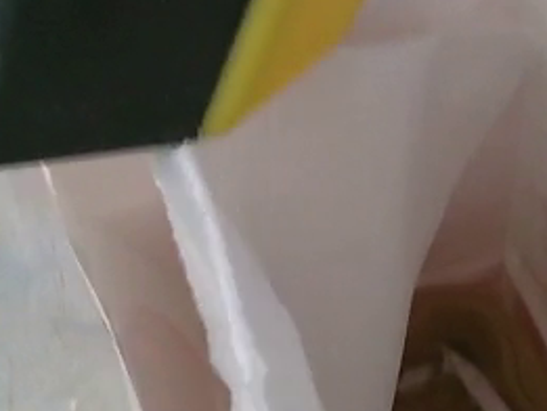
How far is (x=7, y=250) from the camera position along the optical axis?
1.538 ft

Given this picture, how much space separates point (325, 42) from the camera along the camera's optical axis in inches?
5.29

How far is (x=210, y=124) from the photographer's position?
0.129 meters

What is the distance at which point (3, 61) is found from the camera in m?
0.114

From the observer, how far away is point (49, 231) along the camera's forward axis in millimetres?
465

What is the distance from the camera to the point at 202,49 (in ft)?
0.390

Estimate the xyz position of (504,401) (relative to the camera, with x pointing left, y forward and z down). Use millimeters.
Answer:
(-107, 372, 91)

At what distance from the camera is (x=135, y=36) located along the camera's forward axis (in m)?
0.115

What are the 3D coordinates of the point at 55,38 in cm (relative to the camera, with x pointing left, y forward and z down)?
(2.9, 11.3, -2.2)

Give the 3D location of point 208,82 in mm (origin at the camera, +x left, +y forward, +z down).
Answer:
(9, 123, -18)

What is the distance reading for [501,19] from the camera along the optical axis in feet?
1.429

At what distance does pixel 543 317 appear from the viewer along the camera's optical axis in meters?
0.379
